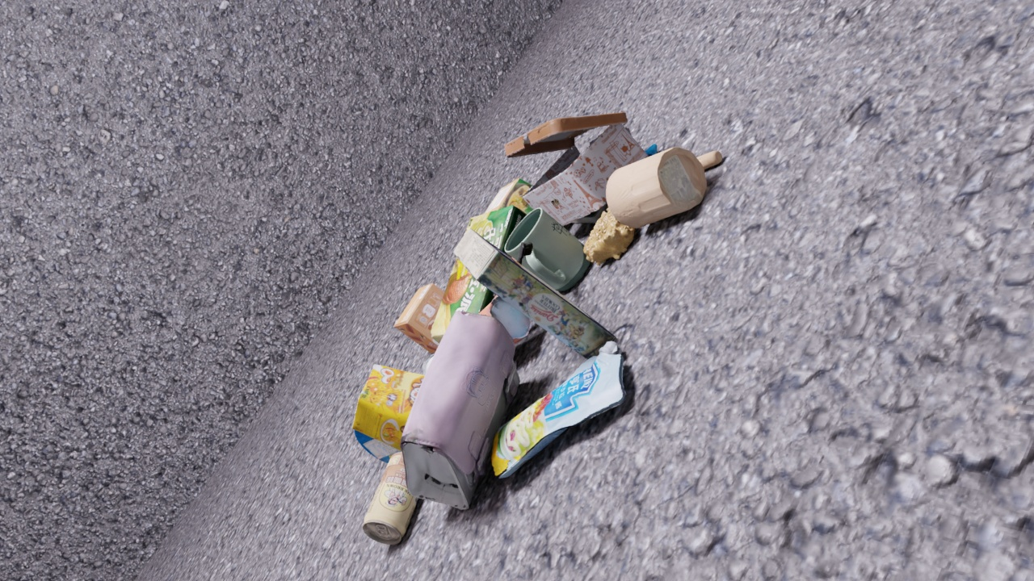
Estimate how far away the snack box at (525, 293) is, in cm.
91.8
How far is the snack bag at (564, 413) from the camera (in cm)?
82.5
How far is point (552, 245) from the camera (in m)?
1.029
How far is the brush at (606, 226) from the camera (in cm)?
107.4
